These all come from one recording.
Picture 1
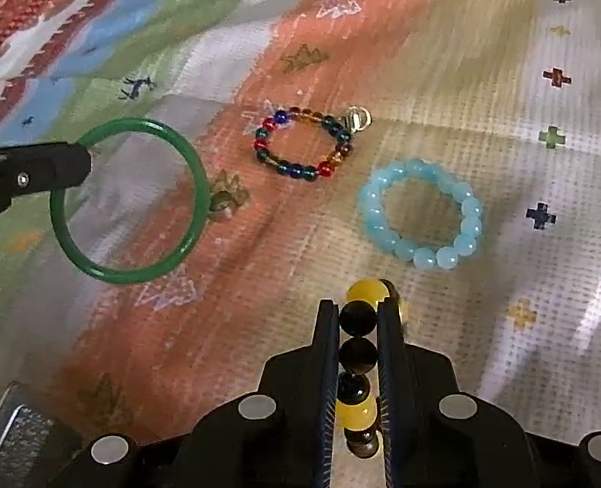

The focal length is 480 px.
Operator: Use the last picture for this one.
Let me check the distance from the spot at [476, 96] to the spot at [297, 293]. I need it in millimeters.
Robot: ~169 mm
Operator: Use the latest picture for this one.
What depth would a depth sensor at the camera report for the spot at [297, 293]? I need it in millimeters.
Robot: The spot at [297, 293] sits about 245 mm away.
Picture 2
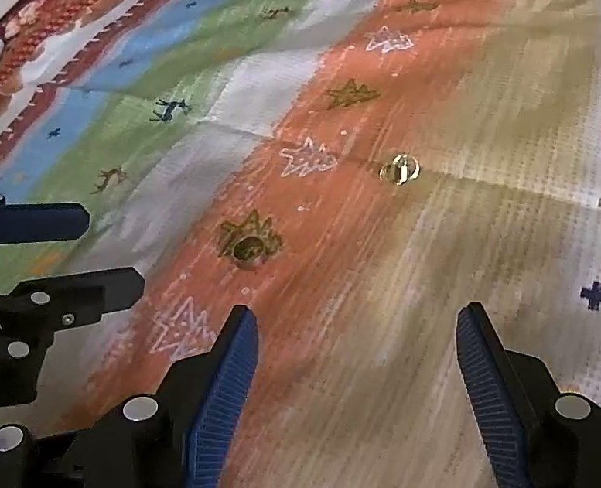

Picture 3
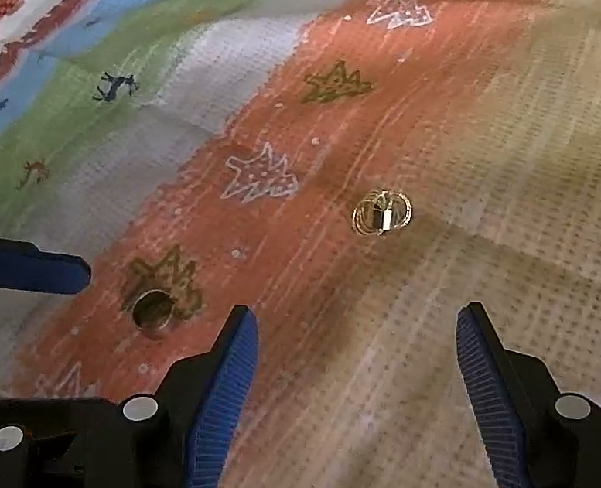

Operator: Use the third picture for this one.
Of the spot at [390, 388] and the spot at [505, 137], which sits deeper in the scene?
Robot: The spot at [505, 137], by depth.
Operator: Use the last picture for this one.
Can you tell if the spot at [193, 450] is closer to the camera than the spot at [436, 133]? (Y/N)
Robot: Y.
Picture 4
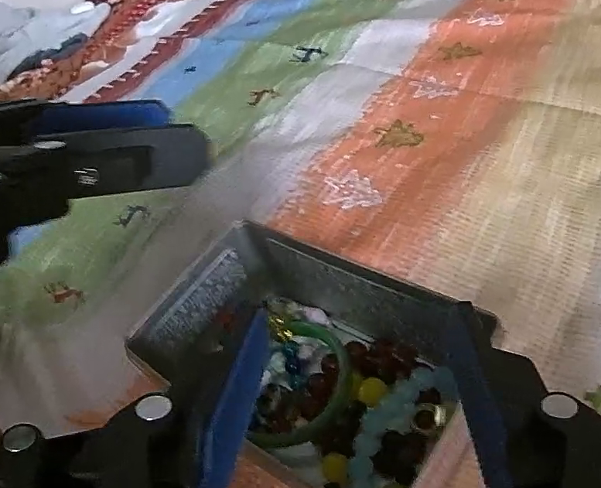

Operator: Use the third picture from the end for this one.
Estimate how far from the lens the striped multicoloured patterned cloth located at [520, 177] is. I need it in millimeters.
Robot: The camera is 247 mm from the striped multicoloured patterned cloth located at [520, 177].
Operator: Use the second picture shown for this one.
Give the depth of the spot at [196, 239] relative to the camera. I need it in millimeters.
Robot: I'd say 286 mm.
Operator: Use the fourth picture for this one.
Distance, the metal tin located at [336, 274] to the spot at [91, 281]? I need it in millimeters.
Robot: Close to 200 mm.
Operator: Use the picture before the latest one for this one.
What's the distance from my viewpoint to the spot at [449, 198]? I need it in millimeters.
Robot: Estimated at 182 mm.
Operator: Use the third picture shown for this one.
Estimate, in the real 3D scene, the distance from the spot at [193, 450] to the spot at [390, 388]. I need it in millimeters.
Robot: Somewhere around 90 mm.
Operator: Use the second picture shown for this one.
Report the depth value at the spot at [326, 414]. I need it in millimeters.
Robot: The spot at [326, 414] sits about 206 mm away.
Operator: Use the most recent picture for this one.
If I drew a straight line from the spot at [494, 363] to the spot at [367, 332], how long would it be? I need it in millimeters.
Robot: Straight line: 154 mm.
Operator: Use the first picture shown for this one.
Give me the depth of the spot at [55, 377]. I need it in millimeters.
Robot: Roughly 250 mm from the viewpoint.
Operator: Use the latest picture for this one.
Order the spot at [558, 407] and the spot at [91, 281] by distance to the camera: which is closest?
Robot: The spot at [558, 407] is closer.
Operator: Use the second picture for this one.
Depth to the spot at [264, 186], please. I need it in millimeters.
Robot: Close to 299 mm.
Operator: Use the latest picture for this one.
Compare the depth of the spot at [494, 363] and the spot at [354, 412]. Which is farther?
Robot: I think the spot at [354, 412].
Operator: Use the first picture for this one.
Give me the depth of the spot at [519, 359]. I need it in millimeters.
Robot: 196 mm, roughly.
